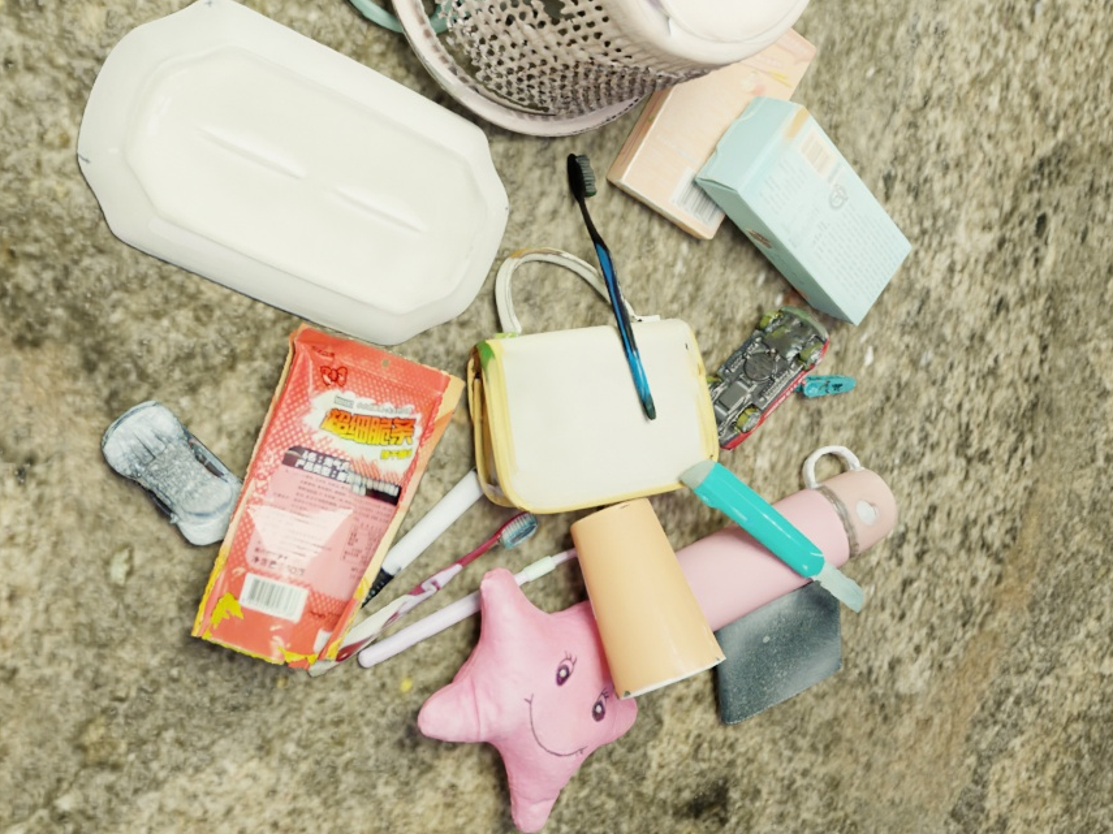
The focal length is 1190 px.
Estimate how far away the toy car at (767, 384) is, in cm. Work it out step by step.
Opposite edges: (823, 327), (719, 444)
Real span across the line of sight ≈ 11.5 cm
Span in the image = sqrt((823 - 719)^2 + (444 - 327)^2) = 157 px
Depth = focal length * real span / span in the image = 1190 * 11.5 / 157 = 87.2 cm
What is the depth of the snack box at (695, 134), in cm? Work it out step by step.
Opposite edges: (790, 29), (677, 227)
Real span across the line of sight ≈ 15.8 cm
Span in the image = sqrt((790 - 677)^2 + (227 - 29)^2) = 228 px
Depth = focal length * real span / span in the image = 1190 * 15.8 / 228 = 82.5 cm
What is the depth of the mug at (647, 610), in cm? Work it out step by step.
Opposite edges: (605, 508), (672, 683)
Real span across the line of sight ≈ 12.9 cm
Span in the image = sqrt((672 - 605)^2 + (683 - 508)^2) = 187 px
Depth = focal length * real span / span in the image = 1190 * 12.9 / 187 = 82.1 cm
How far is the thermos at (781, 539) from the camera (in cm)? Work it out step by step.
Opposite edges: (684, 471), (861, 609)
Real span across the line of sight ≈ 17.0 cm
Span in the image = sqrt((861 - 684)^2 + (609 - 471)^2) = 224 px
Depth = focal length * real span / span in the image = 1190 * 17.0 / 224 = 90.3 cm
